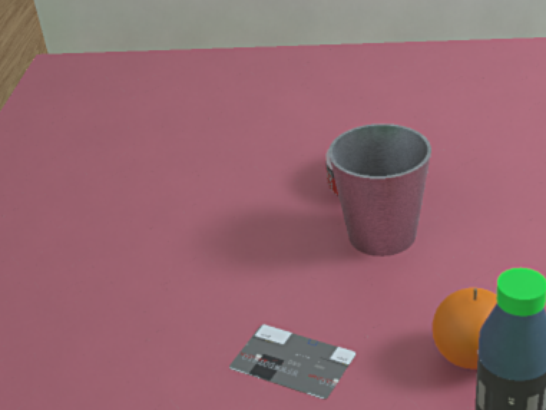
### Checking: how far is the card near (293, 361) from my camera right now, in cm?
Around 71.7 cm.

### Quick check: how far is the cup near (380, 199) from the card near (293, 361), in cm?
Somewhere around 15.5 cm.

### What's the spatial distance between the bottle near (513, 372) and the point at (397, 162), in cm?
About 30.9 cm apart.

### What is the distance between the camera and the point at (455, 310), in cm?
About 66.9 cm.

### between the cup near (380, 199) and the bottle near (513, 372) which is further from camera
The cup is further away.

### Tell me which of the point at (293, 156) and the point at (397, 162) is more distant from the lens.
The point at (293, 156), by depth.

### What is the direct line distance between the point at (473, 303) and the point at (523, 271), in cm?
They're about 11.6 cm apart.

